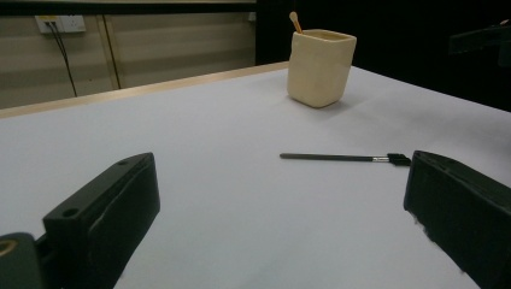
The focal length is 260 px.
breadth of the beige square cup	96 mm
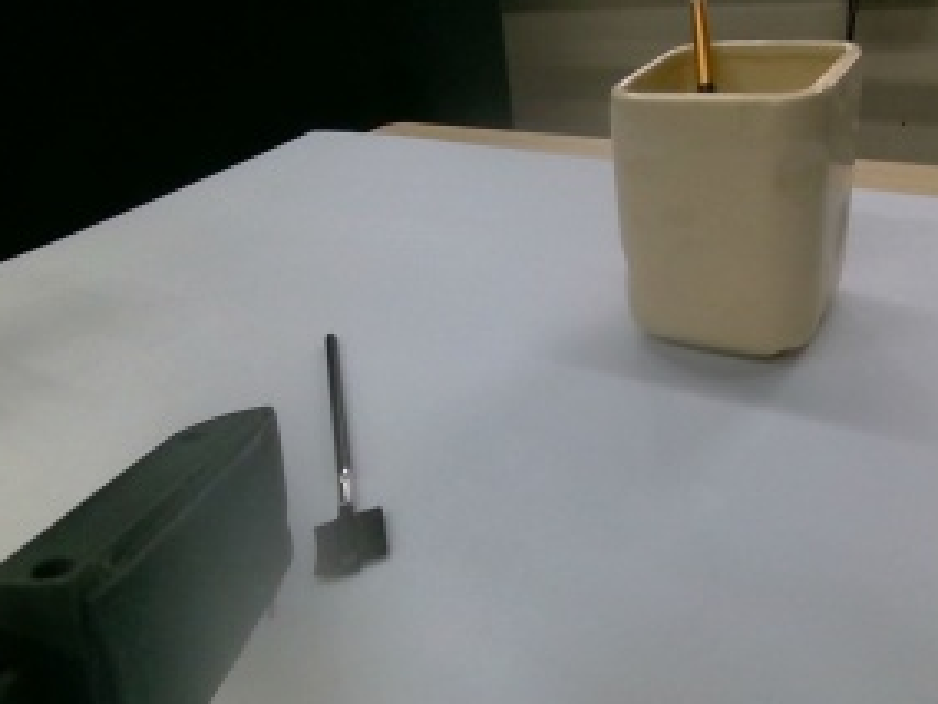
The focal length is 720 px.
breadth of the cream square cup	88 mm
